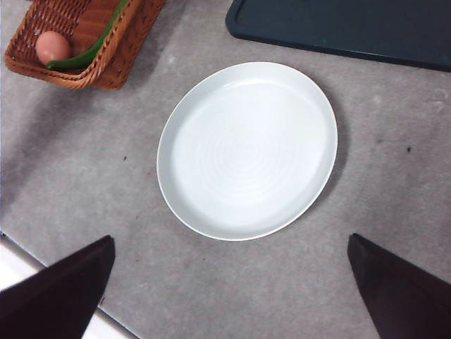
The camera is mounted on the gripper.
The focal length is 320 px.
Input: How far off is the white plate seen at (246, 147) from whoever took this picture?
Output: 32.7 cm
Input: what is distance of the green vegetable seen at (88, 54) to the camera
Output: 40.6 cm
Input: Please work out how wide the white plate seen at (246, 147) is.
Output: 18.7 cm
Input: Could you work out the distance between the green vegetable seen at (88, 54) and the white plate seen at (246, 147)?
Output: 24.6 cm
